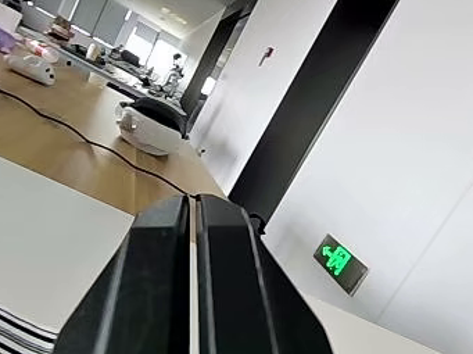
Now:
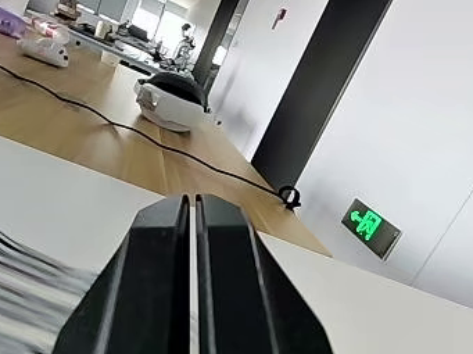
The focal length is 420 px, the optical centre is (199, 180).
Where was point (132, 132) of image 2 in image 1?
[109, 152]
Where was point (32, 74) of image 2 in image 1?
[16, 89]
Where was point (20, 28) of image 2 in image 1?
[9, 44]
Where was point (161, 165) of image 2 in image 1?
[132, 187]
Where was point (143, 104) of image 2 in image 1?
[123, 126]
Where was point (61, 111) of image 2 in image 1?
[40, 127]
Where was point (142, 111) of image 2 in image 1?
[121, 133]
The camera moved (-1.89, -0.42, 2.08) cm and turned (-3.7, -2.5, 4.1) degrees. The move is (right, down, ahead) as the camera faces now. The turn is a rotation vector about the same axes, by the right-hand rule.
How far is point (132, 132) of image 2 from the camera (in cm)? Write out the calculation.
In image 1: (109, 152)
Lens distortion: small
Corrected for the turn = (109, 152) rotated by (3.7, 2.5, -4.1) degrees = (125, 131)
Disparity in x = 125 − 132 = -7 px, too small to triangulate
Estimated depth ≈ 73.8 cm
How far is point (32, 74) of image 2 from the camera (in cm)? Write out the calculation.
In image 1: (16, 89)
Lens distortion: small
Corrected for the turn = (16, 89) rotated by (3.7, 2.5, -4.1) degrees = (28, 75)
Disparity in x = 28 − 32 = -4 px, too small to triangulate
Estimated depth ≈ 83.1 cm
